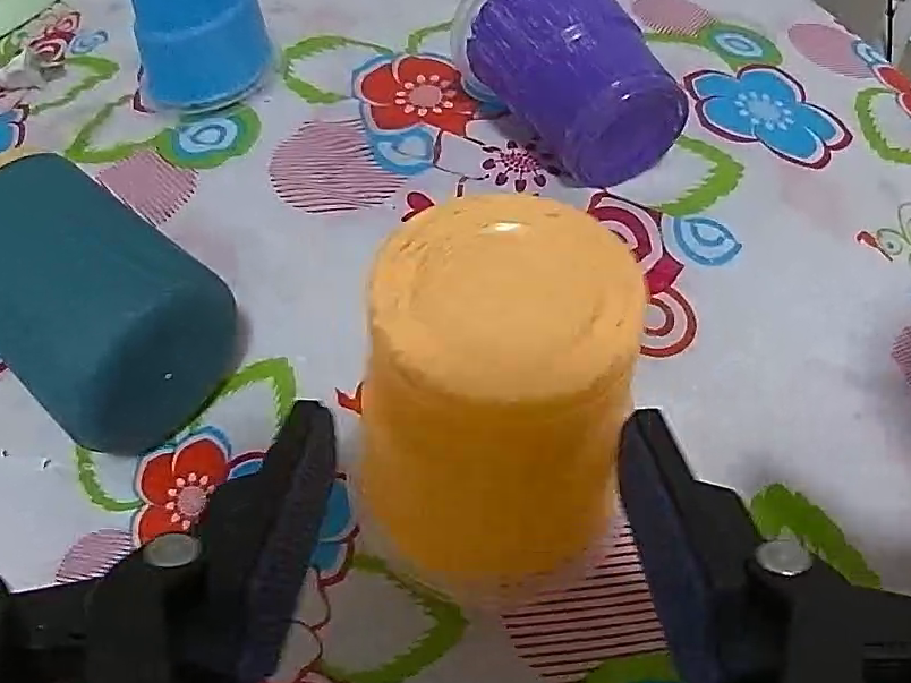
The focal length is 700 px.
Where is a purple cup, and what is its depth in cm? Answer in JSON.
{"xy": [570, 65], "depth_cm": 24.5}
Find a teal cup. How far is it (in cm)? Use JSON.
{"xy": [83, 301], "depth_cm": 16.5}
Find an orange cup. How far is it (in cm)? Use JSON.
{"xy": [500, 399], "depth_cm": 11.3}
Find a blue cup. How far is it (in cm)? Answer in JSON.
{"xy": [193, 25], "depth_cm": 28.1}
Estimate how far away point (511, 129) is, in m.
0.299
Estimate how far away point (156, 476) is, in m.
0.182
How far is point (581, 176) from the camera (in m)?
0.260
